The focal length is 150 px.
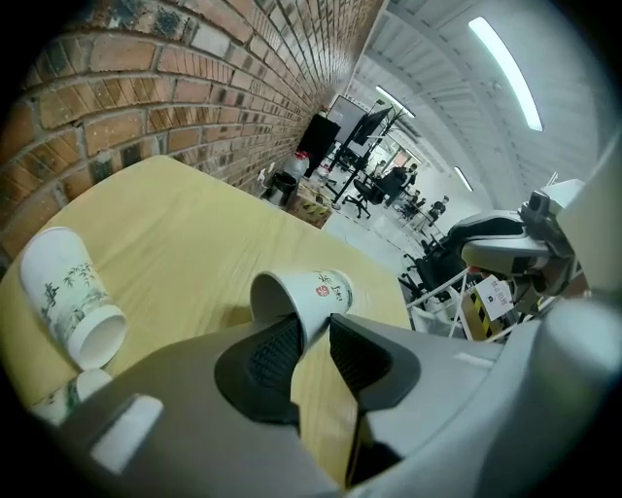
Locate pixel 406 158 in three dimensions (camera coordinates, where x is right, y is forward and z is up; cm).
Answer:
(276.2, 357.0, 251.5)

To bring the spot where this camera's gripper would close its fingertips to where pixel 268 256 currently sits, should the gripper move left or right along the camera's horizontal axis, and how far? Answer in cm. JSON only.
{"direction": "left", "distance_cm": 6.7}

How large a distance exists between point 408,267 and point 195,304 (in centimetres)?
279.4

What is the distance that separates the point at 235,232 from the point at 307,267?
11.2 cm

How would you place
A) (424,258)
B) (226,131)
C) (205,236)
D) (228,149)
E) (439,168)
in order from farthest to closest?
(439,168), (424,258), (228,149), (226,131), (205,236)

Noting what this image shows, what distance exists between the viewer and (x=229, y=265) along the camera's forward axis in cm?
15.4

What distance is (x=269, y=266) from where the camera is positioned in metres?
0.179

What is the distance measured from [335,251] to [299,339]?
189 millimetres

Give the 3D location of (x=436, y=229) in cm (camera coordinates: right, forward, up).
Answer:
(379.6, 373.6, 42.4)

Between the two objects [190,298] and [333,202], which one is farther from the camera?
[333,202]

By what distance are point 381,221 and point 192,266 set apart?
3.526 meters

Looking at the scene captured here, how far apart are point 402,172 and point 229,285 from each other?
3128 mm

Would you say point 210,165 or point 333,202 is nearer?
point 210,165

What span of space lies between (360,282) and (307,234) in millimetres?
124

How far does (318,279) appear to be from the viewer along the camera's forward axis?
0.375 feet

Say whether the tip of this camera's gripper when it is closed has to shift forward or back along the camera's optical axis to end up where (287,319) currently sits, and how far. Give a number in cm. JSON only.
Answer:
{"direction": "back", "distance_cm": 2.1}

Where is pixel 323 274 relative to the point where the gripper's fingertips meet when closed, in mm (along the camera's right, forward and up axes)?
(0, 12, 26)

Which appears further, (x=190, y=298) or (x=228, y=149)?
(x=228, y=149)

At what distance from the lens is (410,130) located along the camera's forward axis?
315.5 cm

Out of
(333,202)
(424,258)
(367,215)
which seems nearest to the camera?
(424,258)

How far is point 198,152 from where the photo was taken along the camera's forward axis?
334mm

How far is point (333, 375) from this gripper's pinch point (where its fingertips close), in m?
0.090

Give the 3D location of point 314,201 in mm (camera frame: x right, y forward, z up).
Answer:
(10, 1404, 402)

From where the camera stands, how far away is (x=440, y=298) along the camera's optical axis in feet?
4.255

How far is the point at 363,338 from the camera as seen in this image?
0.066m

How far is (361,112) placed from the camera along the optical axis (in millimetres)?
2181

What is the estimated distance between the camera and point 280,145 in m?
1.129
